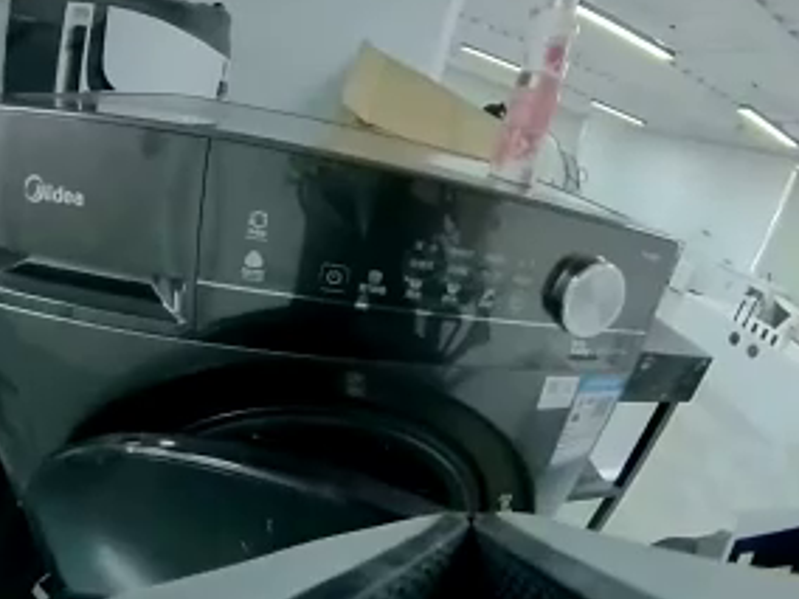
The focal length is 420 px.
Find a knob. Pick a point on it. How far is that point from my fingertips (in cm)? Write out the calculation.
Where the fingertips would meet: pixel (495, 501), depth ≈ 11.0 cm
Knob: pixel (583, 296), depth ≈ 32.4 cm
Ahead = object depth − fingertip depth = 32.4 − 11.0 = 21.4 cm
Right of the fingertips ≈ 8.3 cm
Down from the fingertips ≈ -6.1 cm
Distance = √(ahead² + right² + down²) = √(21.4² + 8.3² + (-6.1)²) = 23.7 cm
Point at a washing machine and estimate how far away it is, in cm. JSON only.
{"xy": [246, 330], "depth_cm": 26.2}
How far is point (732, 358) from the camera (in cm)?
302.2
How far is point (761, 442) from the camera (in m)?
2.57
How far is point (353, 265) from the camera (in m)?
0.27
